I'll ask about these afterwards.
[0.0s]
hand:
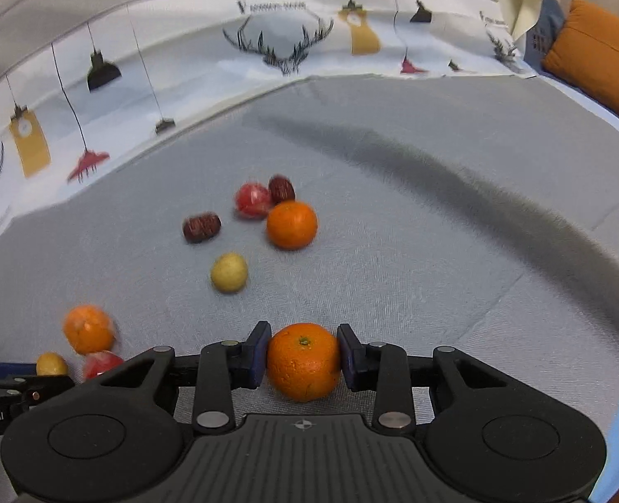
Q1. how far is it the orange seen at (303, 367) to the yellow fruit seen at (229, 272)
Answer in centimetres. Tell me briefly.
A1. ~9.9 cm

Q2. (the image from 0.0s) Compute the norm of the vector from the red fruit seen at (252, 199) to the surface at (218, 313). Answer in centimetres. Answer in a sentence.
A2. I'd say 9.7 cm.

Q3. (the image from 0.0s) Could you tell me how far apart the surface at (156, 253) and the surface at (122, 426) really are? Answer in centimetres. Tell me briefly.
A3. Estimated: 20.0 cm.

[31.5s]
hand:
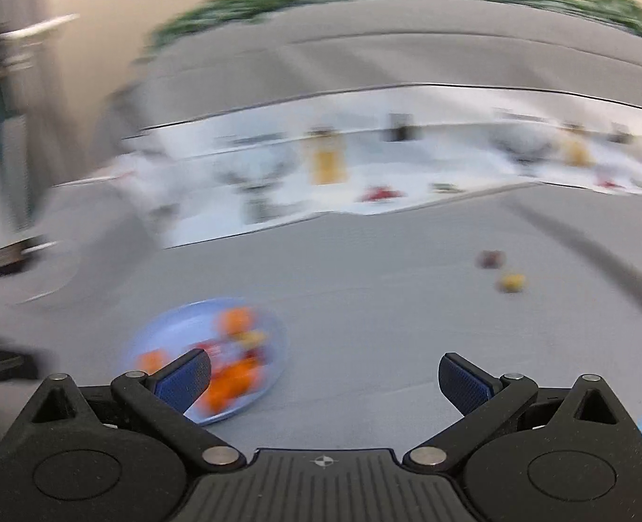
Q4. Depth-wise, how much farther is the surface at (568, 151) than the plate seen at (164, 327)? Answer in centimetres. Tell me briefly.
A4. 21.6 cm more distance.

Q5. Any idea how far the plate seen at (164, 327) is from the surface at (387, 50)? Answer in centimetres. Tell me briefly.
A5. About 65.5 cm, straight-line.

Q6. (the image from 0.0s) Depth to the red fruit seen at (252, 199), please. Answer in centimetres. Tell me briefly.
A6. About 23.8 cm.

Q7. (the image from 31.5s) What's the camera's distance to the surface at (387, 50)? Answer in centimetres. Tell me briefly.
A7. Around 62.5 cm.

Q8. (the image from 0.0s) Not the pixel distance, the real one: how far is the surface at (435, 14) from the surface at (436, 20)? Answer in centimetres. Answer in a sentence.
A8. My estimate is 1.5 cm.

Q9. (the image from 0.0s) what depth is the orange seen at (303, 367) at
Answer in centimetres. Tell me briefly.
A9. Depth: 10.8 cm.

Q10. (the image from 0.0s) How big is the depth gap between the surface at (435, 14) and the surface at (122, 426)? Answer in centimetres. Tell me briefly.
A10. Roughly 41.7 cm.

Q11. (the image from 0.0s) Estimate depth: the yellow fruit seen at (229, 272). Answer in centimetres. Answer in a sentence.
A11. Its depth is about 19.0 cm.

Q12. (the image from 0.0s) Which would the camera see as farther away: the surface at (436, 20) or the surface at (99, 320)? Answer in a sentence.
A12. I think the surface at (436, 20).

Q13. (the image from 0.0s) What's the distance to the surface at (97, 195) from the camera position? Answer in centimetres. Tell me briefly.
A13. Roughly 29.7 cm from the viewpoint.

